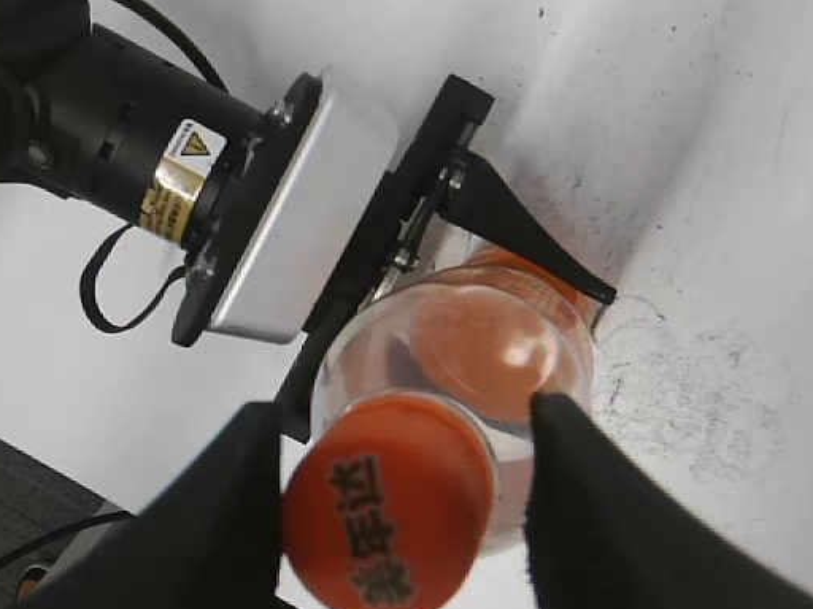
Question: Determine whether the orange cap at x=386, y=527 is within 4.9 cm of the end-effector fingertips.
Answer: Yes

